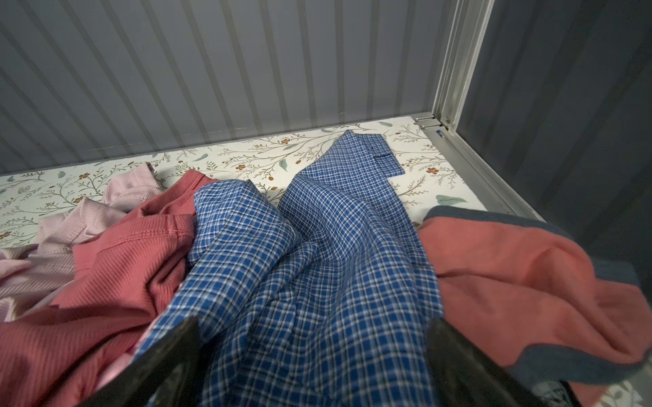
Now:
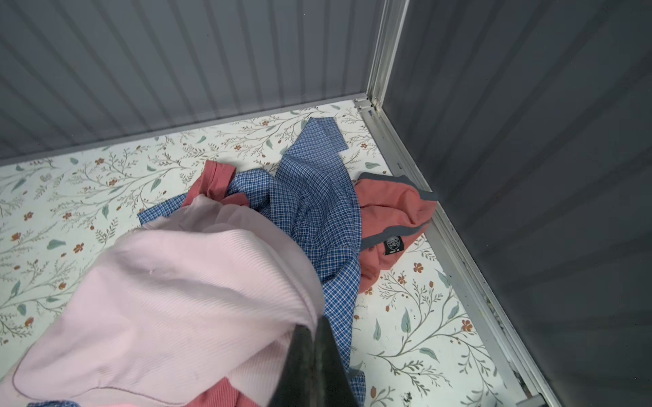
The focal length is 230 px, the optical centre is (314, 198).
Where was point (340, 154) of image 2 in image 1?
[391, 180]
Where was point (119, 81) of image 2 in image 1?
[123, 85]
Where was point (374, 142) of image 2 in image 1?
[451, 167]
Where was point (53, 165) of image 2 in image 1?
[41, 177]
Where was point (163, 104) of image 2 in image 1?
[170, 117]
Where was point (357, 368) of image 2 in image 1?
out of view
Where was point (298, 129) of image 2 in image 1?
[327, 147]
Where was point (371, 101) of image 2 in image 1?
[439, 120]
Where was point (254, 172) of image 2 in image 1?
[228, 183]
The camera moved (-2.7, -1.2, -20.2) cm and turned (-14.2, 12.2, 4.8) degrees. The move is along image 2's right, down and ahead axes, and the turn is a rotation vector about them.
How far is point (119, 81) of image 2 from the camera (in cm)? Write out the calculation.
Match in image 1: (123, 85)
Lens distortion: small, but non-square pixels can throw off triangulation
Depth ≈ 47.2 cm
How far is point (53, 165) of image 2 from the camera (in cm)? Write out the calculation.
Match in image 1: (41, 177)
Lens distortion: small
With the camera's turn undone = (41, 177) rotated by (14.2, -12.2, -4.8) degrees = (-147, 133)
Disparity in x = -147 − 53 = -200 px
Pixels from centre = -147 − 314 = -461 px
Depth = (focal length × move right − pixels from centre × move ahead) ÷ disparity = (230 × (-2.7) − (-461) × (-20.2)) ÷ (-200) = (-621 − 9312.2) ÷ (-200) = -9933.2 ÷ (-200) = 49.7 cm
